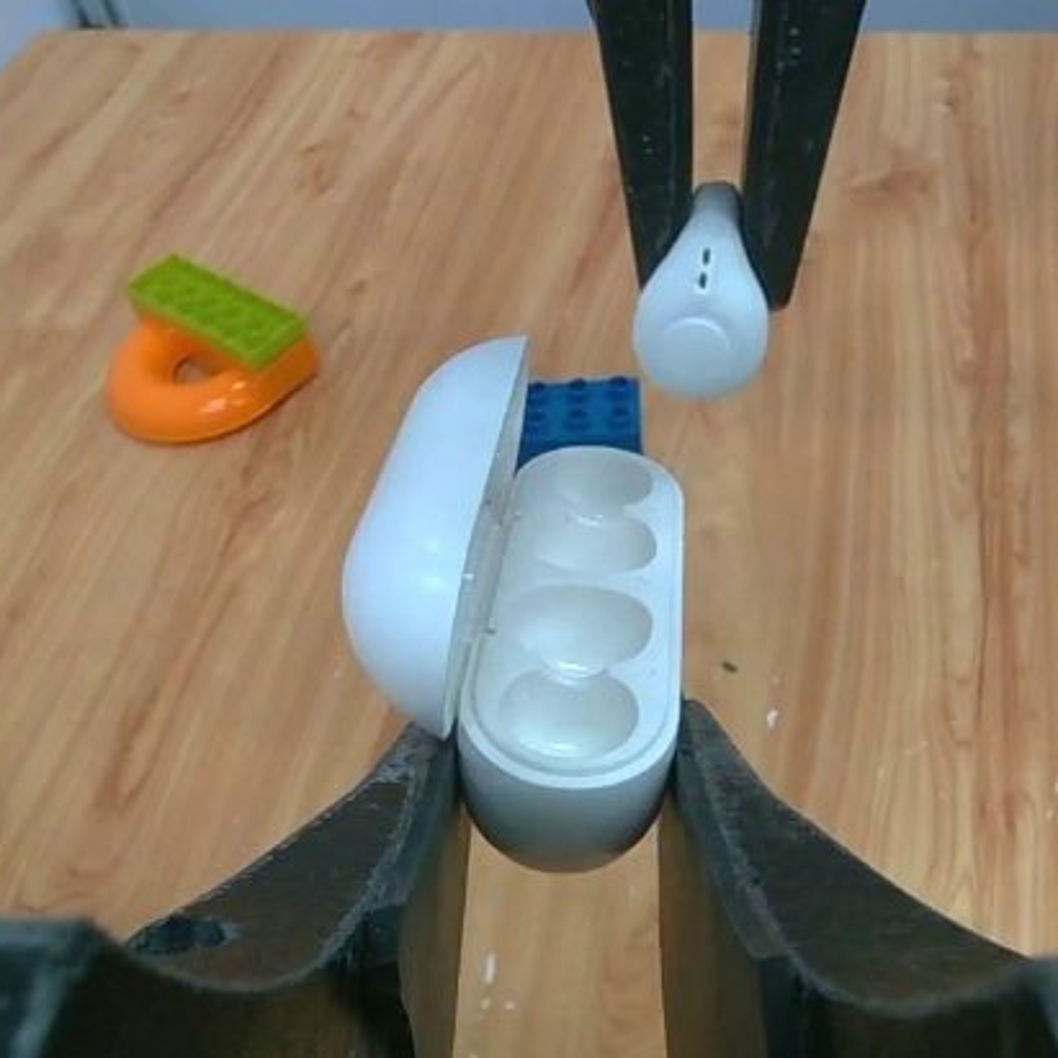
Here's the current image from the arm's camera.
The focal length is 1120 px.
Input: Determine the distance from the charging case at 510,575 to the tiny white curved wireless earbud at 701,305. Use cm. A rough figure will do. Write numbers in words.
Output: four centimetres
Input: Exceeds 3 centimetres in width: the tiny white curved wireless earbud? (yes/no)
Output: no
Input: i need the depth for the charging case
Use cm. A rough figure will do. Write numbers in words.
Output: thirteen centimetres
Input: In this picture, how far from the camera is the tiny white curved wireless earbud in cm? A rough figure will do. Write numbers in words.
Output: twelve centimetres
